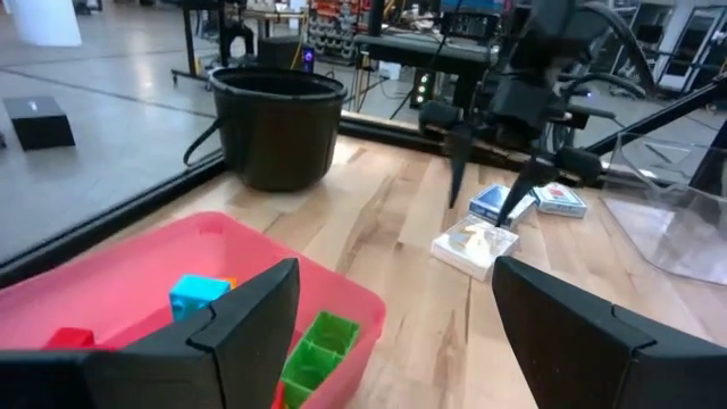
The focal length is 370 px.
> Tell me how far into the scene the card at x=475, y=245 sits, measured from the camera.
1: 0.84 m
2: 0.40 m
2
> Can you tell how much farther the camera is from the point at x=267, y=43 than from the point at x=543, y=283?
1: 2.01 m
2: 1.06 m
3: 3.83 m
3
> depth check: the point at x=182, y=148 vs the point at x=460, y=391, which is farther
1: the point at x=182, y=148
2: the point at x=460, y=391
1
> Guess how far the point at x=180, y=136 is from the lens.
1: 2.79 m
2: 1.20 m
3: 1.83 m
1
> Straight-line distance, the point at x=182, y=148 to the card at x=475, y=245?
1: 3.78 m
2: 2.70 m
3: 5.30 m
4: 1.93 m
2
